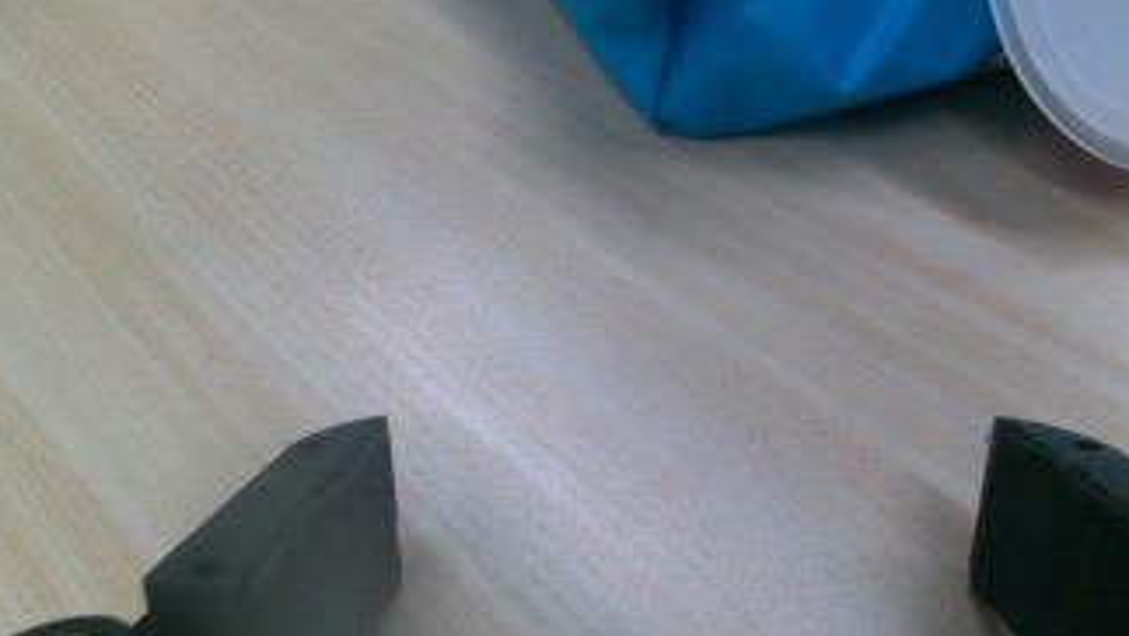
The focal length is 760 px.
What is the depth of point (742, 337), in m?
0.122
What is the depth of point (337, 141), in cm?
14.5
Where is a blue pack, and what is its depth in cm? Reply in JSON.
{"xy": [728, 64], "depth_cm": 12.4}
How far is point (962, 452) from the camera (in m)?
0.112
